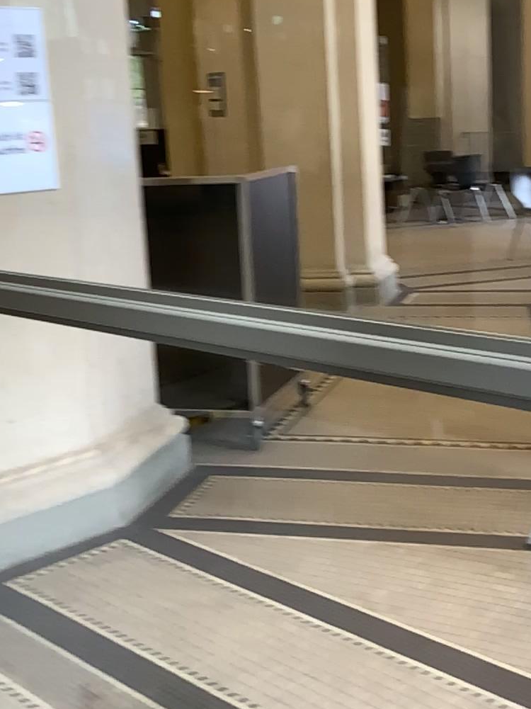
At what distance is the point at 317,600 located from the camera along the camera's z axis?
3404 millimetres

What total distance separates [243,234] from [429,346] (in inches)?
140

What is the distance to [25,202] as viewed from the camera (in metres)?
3.83

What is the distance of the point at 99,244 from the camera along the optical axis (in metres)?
4.18

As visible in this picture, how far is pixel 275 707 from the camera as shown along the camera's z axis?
2842 mm

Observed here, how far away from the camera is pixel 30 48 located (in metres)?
3.80

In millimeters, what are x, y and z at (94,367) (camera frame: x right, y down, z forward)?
(-628, 44, 4195)

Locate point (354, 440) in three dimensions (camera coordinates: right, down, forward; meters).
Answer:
(0.38, 0.37, 4.86)

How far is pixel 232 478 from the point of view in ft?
14.8

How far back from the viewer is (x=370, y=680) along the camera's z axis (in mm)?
2933

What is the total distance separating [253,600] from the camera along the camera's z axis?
3439mm

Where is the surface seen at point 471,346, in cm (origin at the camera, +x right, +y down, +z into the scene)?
(24, -1, 132)

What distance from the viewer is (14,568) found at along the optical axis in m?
3.83
